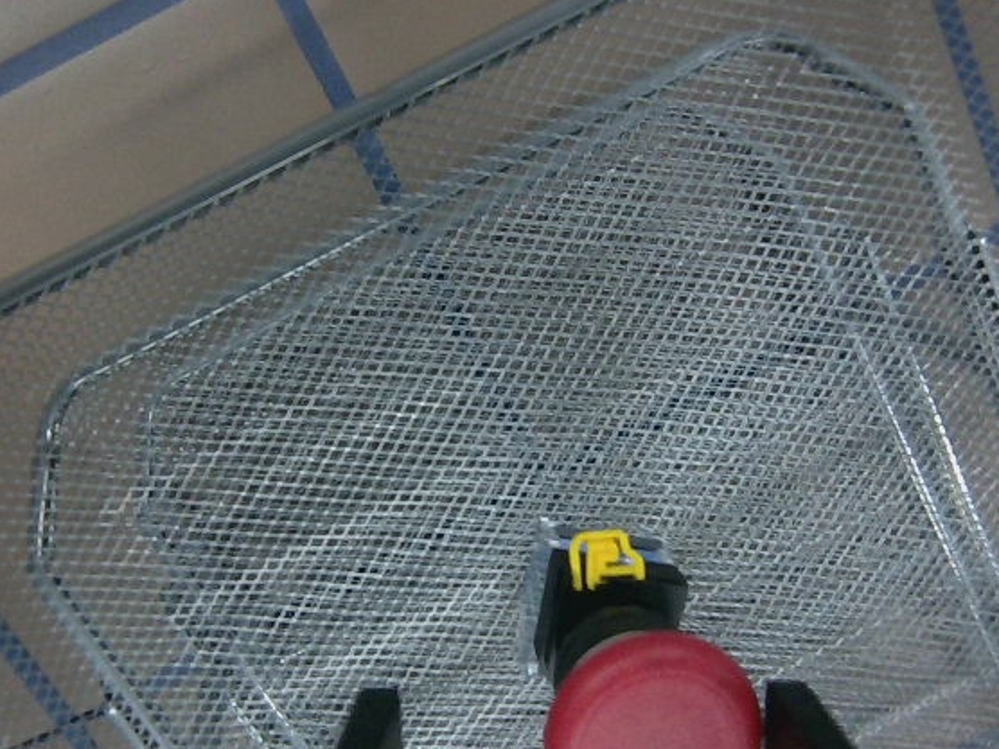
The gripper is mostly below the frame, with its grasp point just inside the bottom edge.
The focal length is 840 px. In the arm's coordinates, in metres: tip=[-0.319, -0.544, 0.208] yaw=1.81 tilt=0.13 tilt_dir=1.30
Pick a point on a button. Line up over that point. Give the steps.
Button: at (649, 717)
Spot straight below the gripper: (580, 722)
Offset right in the image ≈ 0.013 m
Offset up in the image ≈ 0.001 m
Image right, in the arm's axes = (cos(yaw), sin(yaw)) = (cos(1.81), sin(1.81)) = (-0.237, 0.972)
Image up, in the arm's axes = (-sin(yaw), cos(yaw)) = (-0.972, -0.237)
Move = offset right × image right + offset up × image up = 0.013 × (-0.237, 0.972) + 0.001 × (-0.972, -0.237) = (-0.004, 0.012) m
Goal = tip + move = (-0.319, -0.544) + (-0.004, 0.012) = (-0.323, -0.532) m
Length of the move = √((-0.004)² + 0.012²) = 0.013 m
Lined up before the move (within 0.02 m)? 0.013 < 0.02, so yes
